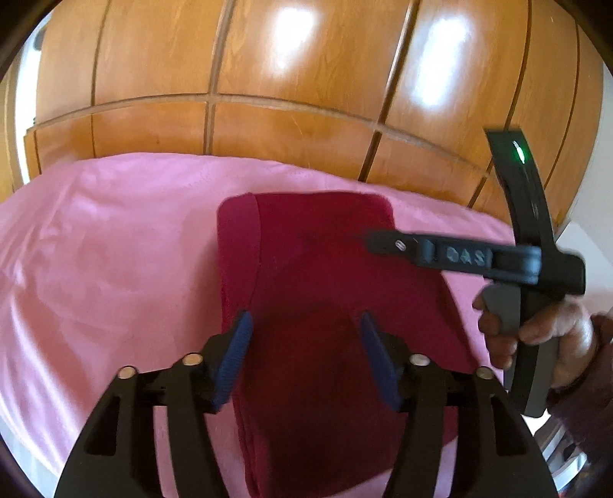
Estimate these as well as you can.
From where the picture was taken, the spot at pixel (x=140, y=353) is about 13.3 cm away.
Seen from the camera, of the dark red garment near (x=325, y=275) and the wooden wardrobe near (x=306, y=57) the further one is the wooden wardrobe.
A straight line from the wooden wardrobe near (x=306, y=57) to the spot at pixel (x=188, y=239) would be 39.4 cm long.
The range offset of the spot at pixel (x=188, y=239) beyond the spot at pixel (x=120, y=281) is 6.0 cm.
